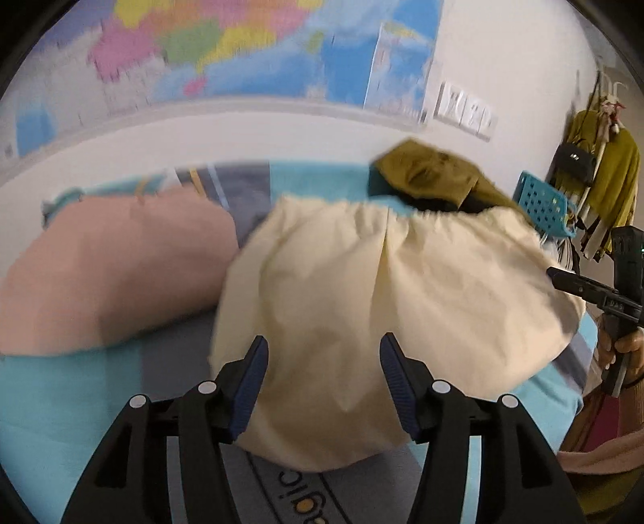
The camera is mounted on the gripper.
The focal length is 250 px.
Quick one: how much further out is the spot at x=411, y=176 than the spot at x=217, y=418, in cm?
35.1 cm.
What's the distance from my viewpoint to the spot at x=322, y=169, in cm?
39.0 cm.
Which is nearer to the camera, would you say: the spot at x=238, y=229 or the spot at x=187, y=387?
The spot at x=187, y=387.
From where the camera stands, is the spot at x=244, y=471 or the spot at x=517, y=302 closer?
The spot at x=244, y=471.
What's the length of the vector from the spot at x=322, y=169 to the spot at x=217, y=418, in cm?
39.9 cm.
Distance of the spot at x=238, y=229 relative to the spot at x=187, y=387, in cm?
19.4 cm.
